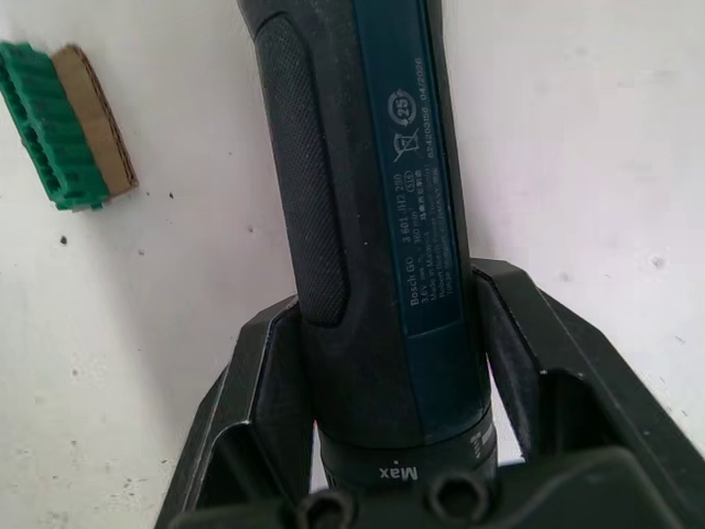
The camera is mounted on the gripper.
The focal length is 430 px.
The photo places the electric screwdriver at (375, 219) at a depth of 7.2 centimeters.
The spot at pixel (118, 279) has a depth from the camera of 13.3 centimeters.
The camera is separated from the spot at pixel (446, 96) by 7.5 centimeters.
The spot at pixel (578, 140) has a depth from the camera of 10.1 centimeters.
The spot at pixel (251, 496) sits 6.3 centimeters from the camera.
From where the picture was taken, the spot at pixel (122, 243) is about 13.0 centimeters away.
